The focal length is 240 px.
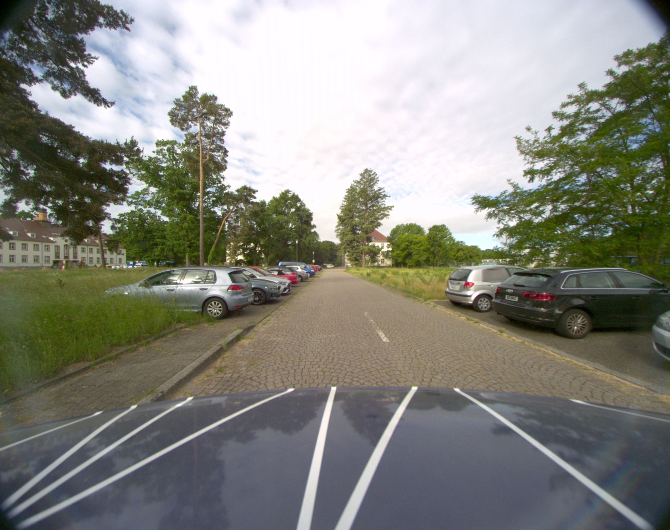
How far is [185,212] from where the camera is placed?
47942mm

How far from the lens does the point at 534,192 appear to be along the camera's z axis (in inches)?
490

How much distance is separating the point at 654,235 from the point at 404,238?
65521 millimetres

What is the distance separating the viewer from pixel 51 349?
329 cm

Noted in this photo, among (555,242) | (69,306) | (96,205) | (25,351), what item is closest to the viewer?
(25,351)

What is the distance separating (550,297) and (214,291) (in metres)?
7.97

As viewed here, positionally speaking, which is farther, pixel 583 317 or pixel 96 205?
pixel 96 205

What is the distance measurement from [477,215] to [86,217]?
49.8 feet

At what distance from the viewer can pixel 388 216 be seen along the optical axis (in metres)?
71.0

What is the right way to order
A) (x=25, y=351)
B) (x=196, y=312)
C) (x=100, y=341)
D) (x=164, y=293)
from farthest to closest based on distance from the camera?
1. (x=196, y=312)
2. (x=164, y=293)
3. (x=100, y=341)
4. (x=25, y=351)

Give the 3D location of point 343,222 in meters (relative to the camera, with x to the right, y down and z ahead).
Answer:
(2.46, -12.74, 72.47)

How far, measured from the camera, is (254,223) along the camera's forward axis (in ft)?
218

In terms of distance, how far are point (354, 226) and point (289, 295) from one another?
58.9 m

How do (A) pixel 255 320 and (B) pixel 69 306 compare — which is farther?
(A) pixel 255 320

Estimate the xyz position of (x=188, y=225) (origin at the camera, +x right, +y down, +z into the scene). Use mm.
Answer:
(-28315, -7550, 46129)

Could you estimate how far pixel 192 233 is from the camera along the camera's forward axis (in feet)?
160

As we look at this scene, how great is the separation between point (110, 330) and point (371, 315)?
250 inches

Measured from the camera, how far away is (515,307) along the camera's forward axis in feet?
18.1

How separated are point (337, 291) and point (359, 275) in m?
19.7

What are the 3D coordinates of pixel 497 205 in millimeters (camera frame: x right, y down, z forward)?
(7445, -2722, 11043)

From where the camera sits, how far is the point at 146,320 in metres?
5.03

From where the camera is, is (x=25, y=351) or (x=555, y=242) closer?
(x=25, y=351)

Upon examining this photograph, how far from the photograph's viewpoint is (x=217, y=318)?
655 cm
